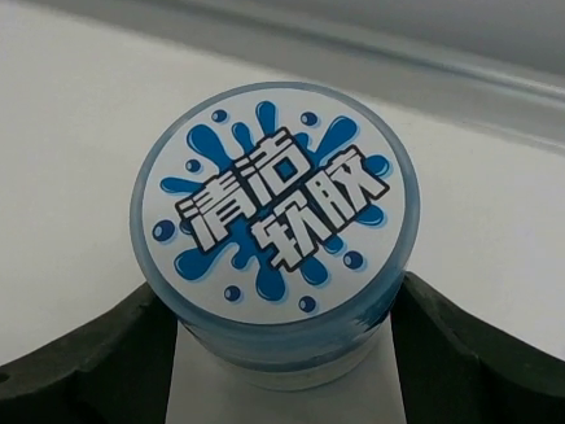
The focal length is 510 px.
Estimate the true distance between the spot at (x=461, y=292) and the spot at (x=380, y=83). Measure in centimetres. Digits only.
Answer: 9.7
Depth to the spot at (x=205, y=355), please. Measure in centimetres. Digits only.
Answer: 17.2
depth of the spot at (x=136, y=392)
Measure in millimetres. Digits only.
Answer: 94
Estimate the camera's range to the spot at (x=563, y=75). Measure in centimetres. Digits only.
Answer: 21.8
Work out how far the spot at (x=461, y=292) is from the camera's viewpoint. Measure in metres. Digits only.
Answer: 0.174
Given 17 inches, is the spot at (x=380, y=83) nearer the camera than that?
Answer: Yes
